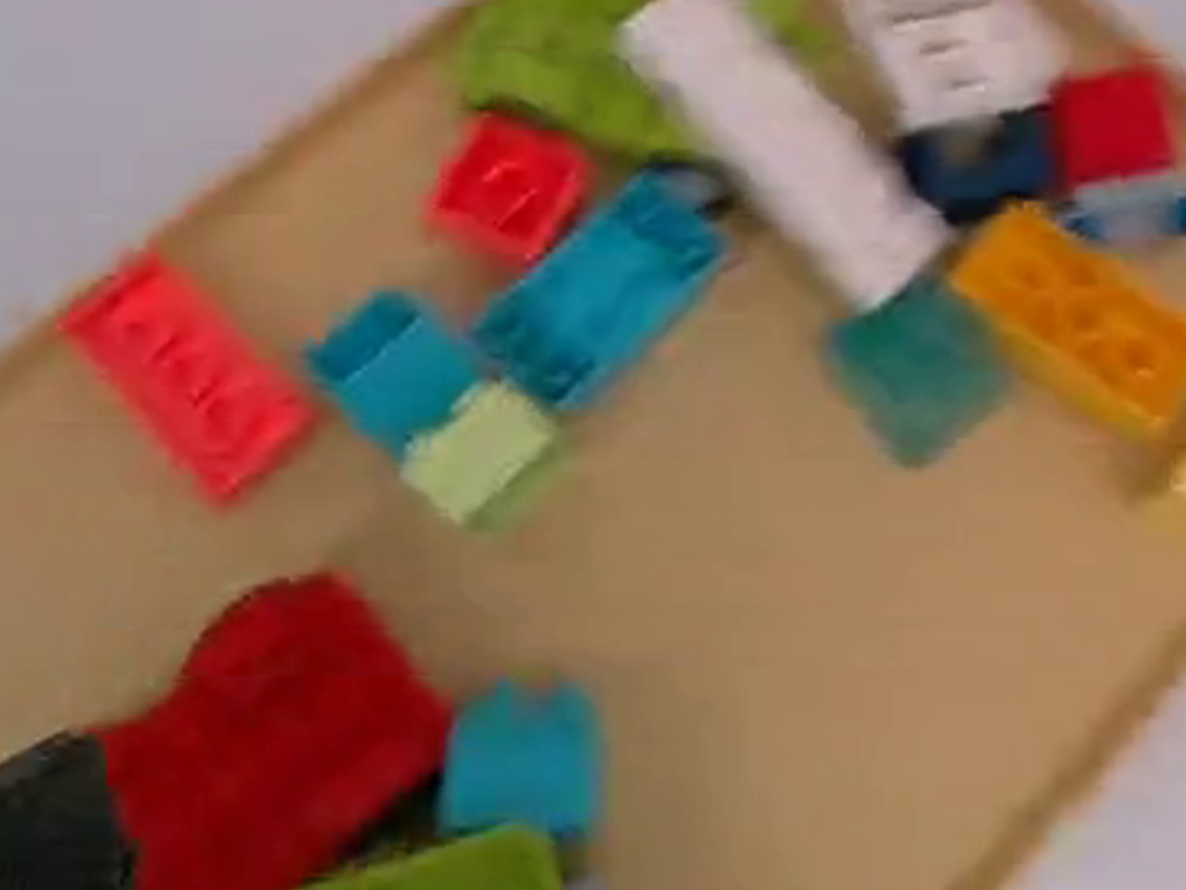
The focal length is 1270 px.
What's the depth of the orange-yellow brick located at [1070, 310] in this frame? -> Roughly 32.5 centimeters.
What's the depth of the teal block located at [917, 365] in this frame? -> Roughly 33.0 centimeters.
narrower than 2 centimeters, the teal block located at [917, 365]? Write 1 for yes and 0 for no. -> 0
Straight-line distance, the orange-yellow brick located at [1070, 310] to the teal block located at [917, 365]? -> Just about 4.1 centimeters.
